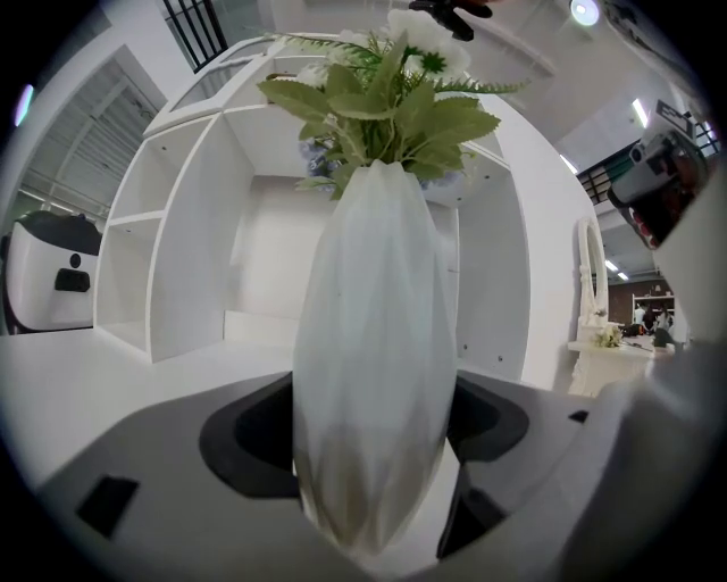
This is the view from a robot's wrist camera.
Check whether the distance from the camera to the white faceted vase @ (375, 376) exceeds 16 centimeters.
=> no
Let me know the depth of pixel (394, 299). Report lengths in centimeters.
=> 7.8 centimeters
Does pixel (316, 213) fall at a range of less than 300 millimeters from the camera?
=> no
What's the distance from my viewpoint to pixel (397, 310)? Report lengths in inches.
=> 3.0 inches
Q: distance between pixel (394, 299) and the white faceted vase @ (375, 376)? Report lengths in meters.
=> 0.036 meters
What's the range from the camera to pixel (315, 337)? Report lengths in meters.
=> 0.077 meters
